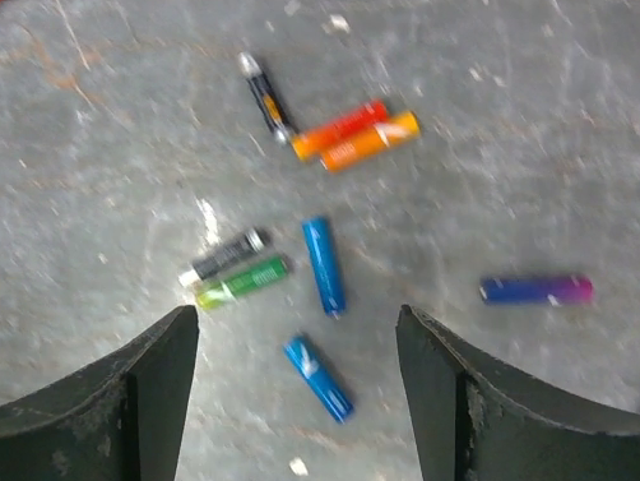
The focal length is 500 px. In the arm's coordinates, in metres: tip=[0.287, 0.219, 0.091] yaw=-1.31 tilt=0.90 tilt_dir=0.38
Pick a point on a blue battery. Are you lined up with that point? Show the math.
Blue battery: at (300, 351)
Going straight down, the gripper lands at: (319, 300)
Error right in the picture ~ -0.008 m
Error up in the picture ~ -0.023 m
Picture right, in the arm's axes = (cos(yaw), sin(yaw)) = (cos(-1.31), sin(-1.31)) = (0.258, -0.966)
Picture up, in the arm's axes = (-sin(yaw), cos(yaw)) = (0.966, 0.258)
Move = error right * picture right + error up * picture up = -0.008 * (0.258, -0.966) + (-0.023) * (0.966, 0.258) = (-0.024, 0.002) m
New position = tip + move = (0.287, 0.219) + (-0.024, 0.002) = (0.263, 0.221) m
Distance to move = sqrt((-0.024)**2 + 0.002**2) = 0.024 m
Lined up (within 0.02 m)? 0.024 >= 0.02, so no
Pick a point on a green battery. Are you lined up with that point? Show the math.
Green battery: at (223, 291)
Going straight down, the gripper lands at: (319, 300)
Error right in the picture ~ -0.043 m
Error up in the picture ~ 0.003 m
Picture right, in the arm's axes = (cos(yaw), sin(yaw)) = (cos(-1.31), sin(-1.31)) = (0.258, -0.966)
Picture up, in the arm's axes = (-sin(yaw), cos(yaw)) = (0.966, 0.258)
Move = error right * picture right + error up * picture up = -0.043 * (0.258, -0.966) + 0.003 * (0.966, 0.258) = (-0.008, 0.042) m
New position = tip + move = (0.287, 0.219) + (-0.008, 0.042) = (0.279, 0.261) m
Distance to move = sqrt((-0.008)**2 + 0.042**2) = 0.043 m
Lined up (within 0.02 m)? 0.043 >= 0.02, so no
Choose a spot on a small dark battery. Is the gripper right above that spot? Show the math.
Small dark battery: at (274, 115)
Going straight down, the gripper lands at: (319, 300)
Error right in the picture ~ -0.019 m
Error up in the picture ~ 0.081 m
Picture right, in the arm's axes = (cos(yaw), sin(yaw)) = (cos(-1.31), sin(-1.31)) = (0.258, -0.966)
Picture up, in the arm's axes = (-sin(yaw), cos(yaw)) = (0.966, 0.258)
Move = error right * picture right + error up * picture up = -0.019 * (0.258, -0.966) + 0.081 * (0.966, 0.258) = (0.073, 0.039) m
New position = tip + move = (0.287, 0.219) + (0.073, 0.039) = (0.360, 0.258) m
Distance to move = sqrt(0.073**2 + 0.039**2) = 0.083 m
Lined up (within 0.02 m)? 0.083 >= 0.02, so no
